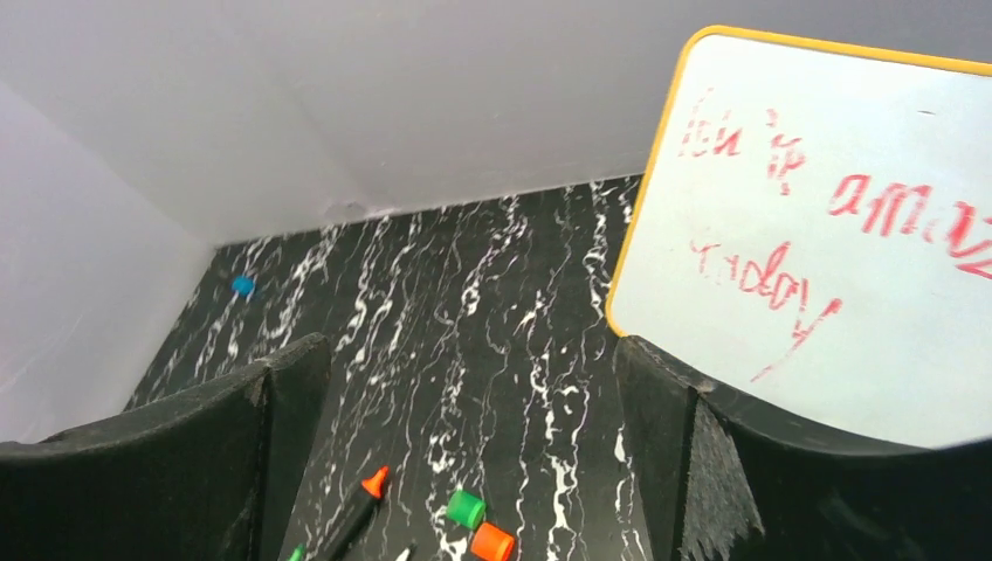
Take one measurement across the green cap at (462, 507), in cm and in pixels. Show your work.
Real span ≈ 3.5 cm
Edge pixels: (449, 501), (483, 518)
Apparent span = √((483 - 449)² + (518 - 501)²) = 38 px
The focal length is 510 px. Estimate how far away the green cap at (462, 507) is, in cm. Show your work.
Depth = focal length · real span / apparent span = 510 · 3.5 / 38 = 47.0 cm
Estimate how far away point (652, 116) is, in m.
0.60
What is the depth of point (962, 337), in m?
0.28
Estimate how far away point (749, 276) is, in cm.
38.3
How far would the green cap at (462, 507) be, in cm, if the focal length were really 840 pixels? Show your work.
Depth = focal length · real span / apparent span = 840 · 3.5 / 38 = 77.4 cm
